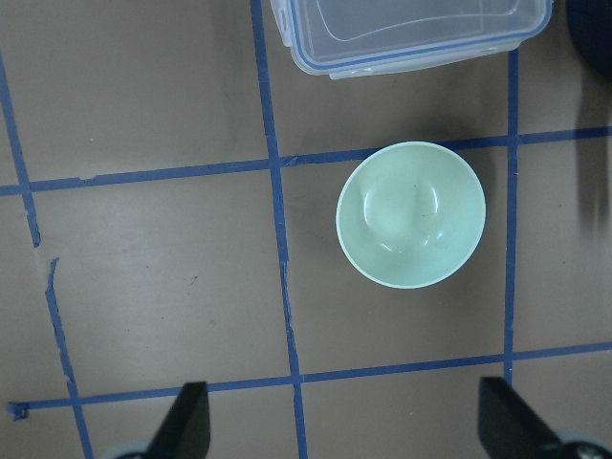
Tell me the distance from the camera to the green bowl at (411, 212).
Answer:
Estimated at 45.3 cm.
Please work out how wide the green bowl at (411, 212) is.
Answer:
Roughly 13.5 cm.
